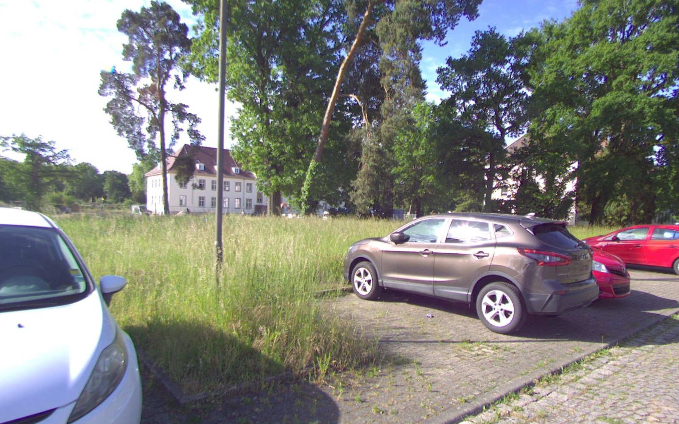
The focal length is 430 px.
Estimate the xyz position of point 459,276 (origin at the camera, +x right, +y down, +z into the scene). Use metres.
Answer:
(1.77, 0.92, 6.27)

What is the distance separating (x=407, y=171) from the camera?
193 ft

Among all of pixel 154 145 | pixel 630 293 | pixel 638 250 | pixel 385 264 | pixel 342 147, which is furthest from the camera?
pixel 154 145

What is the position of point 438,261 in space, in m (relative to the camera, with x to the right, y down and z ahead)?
(1.51, 0.73, 6.51)

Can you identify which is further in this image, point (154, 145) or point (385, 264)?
point (154, 145)

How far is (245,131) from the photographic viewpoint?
111 feet

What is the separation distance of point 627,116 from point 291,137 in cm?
2840

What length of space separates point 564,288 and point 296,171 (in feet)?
91.2

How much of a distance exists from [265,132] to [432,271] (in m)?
27.4

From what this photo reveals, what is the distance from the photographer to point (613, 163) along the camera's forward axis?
38.2 meters

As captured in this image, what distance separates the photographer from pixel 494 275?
6.10 m

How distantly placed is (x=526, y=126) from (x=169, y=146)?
1545 inches

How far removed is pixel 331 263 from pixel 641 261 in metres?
10.6

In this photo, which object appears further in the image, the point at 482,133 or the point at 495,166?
the point at 495,166

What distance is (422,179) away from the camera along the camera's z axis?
195 ft

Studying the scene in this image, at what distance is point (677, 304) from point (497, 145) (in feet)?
89.0

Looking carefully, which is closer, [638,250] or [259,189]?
[638,250]

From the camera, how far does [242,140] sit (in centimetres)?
3467

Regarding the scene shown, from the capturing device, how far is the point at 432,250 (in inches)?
258

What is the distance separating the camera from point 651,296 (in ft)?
28.4

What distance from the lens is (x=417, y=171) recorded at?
196 feet

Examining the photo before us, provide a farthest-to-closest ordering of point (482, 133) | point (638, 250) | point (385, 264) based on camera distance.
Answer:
point (482, 133), point (638, 250), point (385, 264)

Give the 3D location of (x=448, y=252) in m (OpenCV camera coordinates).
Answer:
(1.64, 0.59, 6.40)
